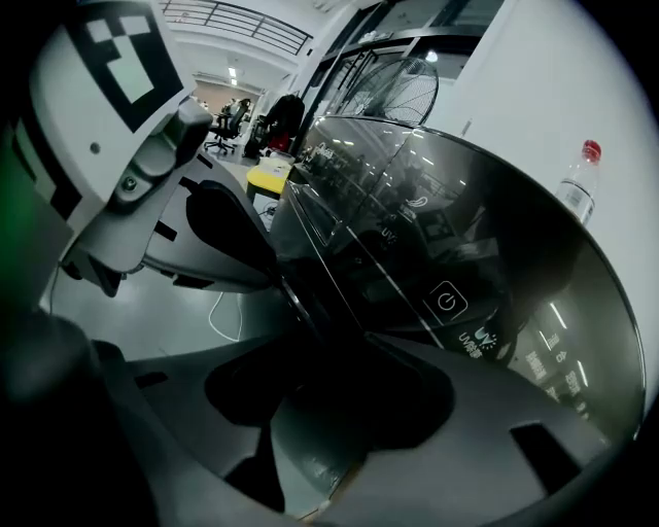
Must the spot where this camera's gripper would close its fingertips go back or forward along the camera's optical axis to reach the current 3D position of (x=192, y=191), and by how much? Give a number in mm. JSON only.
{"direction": "back", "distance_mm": 30}

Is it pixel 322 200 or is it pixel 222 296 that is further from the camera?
pixel 222 296

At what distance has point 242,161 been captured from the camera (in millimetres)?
2381

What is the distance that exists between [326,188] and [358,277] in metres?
0.103

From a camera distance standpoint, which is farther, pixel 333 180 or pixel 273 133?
pixel 273 133

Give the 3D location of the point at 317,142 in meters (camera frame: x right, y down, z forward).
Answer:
(-0.018, -0.164, 0.187)

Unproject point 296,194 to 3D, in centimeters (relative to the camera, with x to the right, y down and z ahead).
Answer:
(-5.3, -10.0, 22.2)

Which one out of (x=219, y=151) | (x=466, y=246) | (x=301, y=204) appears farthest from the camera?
(x=219, y=151)

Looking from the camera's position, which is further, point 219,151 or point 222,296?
point 219,151

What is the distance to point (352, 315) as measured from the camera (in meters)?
0.121

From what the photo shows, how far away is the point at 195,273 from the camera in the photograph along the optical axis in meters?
0.068

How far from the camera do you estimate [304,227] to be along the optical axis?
0.192 metres

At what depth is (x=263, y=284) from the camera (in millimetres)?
132

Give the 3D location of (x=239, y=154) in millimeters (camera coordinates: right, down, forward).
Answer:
(-1891, -2177, 2595)

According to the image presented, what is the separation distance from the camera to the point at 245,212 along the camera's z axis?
119mm

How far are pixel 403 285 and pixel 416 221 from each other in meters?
0.042

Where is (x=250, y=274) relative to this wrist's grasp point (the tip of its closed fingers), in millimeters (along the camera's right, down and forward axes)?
(-56, -42, 8)

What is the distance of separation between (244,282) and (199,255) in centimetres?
4.3

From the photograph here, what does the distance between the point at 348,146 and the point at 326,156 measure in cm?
3.7

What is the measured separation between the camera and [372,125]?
0.390 feet

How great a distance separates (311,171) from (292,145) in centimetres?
327.3

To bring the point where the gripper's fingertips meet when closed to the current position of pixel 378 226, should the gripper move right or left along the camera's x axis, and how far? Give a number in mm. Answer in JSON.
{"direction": "right", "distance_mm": 41}

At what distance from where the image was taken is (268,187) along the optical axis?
0.703 metres

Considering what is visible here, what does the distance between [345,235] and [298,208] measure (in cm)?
11.0

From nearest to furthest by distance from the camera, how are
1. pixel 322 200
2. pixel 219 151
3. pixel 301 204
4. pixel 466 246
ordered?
pixel 466 246
pixel 322 200
pixel 301 204
pixel 219 151

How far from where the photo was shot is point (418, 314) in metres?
0.083

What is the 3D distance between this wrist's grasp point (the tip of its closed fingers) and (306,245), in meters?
0.109
